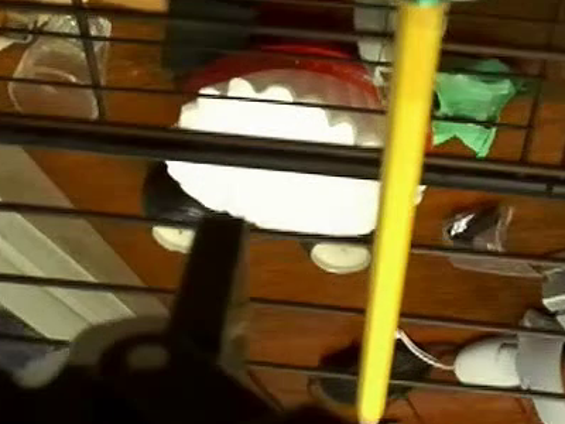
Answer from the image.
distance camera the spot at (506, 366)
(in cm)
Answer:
83.3 cm
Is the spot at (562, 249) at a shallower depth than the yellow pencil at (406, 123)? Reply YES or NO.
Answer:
NO
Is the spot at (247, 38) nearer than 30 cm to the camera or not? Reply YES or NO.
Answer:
NO
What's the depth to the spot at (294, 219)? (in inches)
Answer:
25.0 in
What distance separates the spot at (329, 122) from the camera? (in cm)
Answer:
54.1 cm
